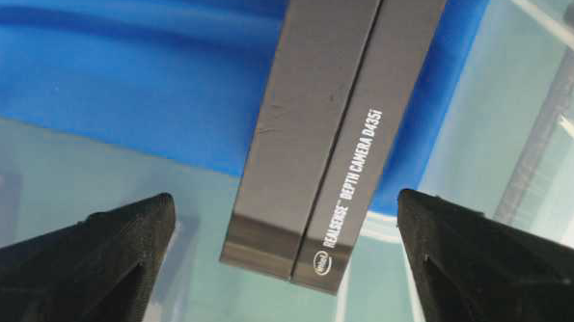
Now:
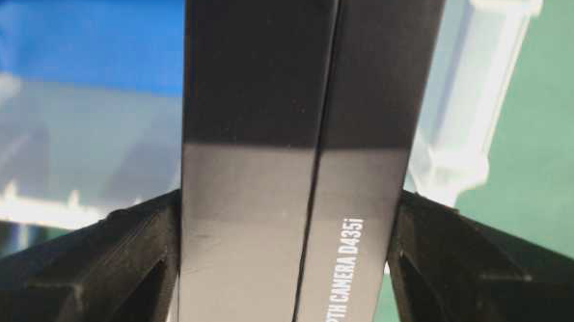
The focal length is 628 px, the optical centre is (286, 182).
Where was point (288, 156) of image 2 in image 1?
out of view
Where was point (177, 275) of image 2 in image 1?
moved
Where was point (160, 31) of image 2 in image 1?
[163, 85]
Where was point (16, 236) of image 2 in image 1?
out of view
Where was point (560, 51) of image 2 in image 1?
out of view
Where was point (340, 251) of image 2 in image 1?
moved
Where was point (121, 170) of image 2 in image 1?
hidden
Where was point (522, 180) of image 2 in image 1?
hidden
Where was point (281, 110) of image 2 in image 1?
out of view
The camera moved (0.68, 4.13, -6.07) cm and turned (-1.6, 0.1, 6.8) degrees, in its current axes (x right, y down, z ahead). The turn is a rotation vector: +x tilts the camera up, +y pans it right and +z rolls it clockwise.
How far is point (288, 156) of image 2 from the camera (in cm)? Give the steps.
Same point in image 1: out of view, so can't triangulate
Estimated depth ~ 13.3 cm
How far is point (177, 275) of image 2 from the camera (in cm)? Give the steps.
Same point in image 1: it moved, so can't triangulate
Estimated depth ~ 15.5 cm
